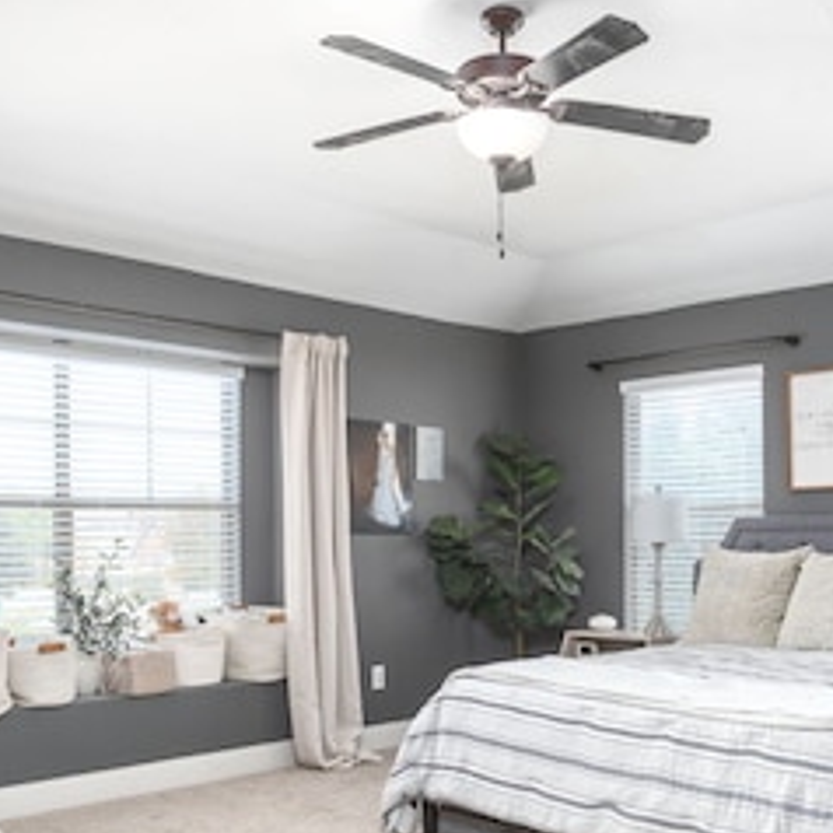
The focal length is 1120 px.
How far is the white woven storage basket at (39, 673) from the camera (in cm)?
470.3
